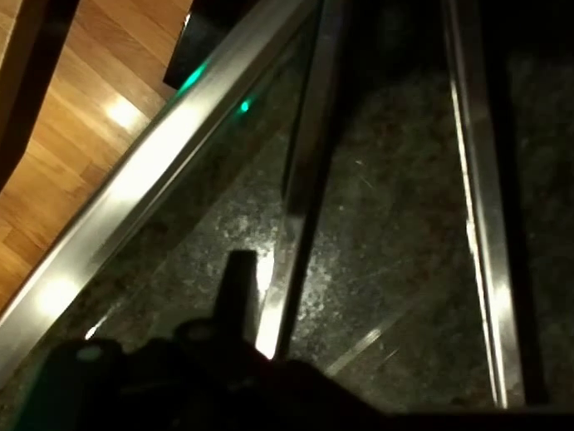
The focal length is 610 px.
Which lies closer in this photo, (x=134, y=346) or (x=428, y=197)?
(x=428, y=197)

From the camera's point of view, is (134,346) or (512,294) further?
(134,346)

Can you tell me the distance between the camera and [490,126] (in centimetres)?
18.6

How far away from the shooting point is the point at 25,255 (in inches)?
55.59

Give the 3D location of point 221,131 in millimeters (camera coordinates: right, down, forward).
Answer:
(-22, -29, 209)

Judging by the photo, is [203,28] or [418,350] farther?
[203,28]

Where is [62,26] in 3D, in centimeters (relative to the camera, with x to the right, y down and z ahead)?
(-16.1, -13.6, 44.4)

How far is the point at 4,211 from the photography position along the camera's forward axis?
1378 mm

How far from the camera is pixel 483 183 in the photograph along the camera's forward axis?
0.631 feet

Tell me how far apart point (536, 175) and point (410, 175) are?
39 millimetres

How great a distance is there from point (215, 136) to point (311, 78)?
4.0cm

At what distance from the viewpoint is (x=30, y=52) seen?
407 millimetres

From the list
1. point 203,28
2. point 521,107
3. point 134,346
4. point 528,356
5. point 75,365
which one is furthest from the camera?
point 203,28

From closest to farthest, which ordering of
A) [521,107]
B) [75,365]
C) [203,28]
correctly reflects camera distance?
1. [75,365]
2. [521,107]
3. [203,28]

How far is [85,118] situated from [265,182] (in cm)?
113.8

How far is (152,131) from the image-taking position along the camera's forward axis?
261 millimetres

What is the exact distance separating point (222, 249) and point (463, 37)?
107 millimetres

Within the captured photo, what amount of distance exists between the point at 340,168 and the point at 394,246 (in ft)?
0.108

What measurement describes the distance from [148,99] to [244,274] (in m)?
1.130

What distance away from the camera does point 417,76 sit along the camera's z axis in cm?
18.5

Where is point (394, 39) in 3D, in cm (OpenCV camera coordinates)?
(3.3, -5.3, 18.2)

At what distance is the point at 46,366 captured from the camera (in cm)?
10.7

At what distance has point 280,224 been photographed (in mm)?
211
